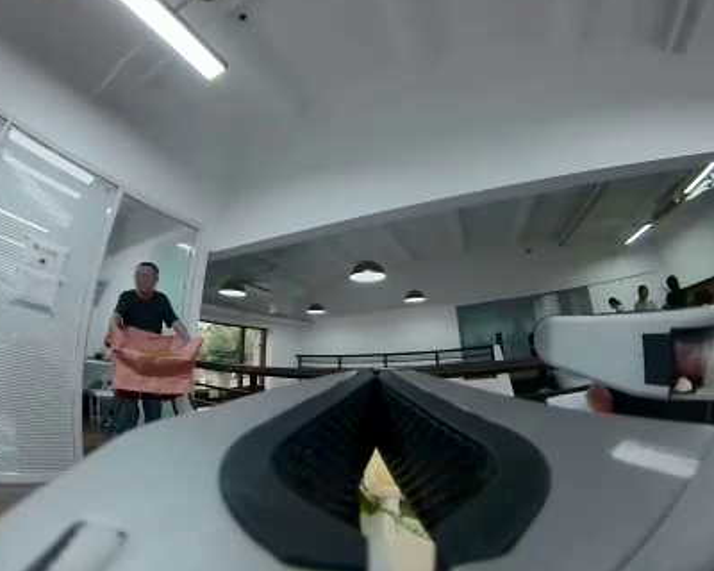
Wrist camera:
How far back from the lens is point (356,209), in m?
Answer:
2.16 m
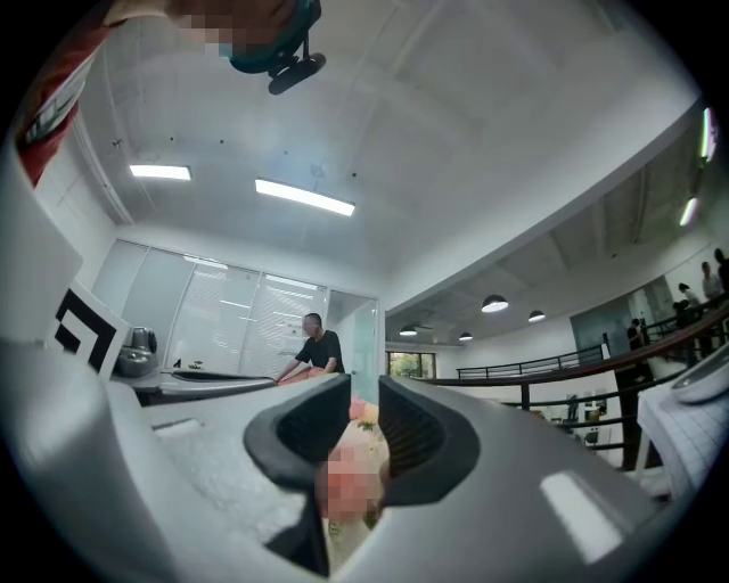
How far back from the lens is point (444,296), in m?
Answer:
5.45 m
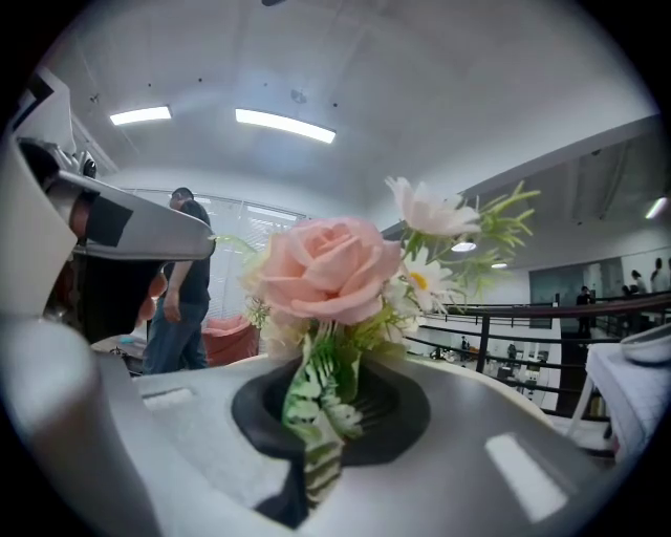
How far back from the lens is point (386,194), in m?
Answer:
2.58 m
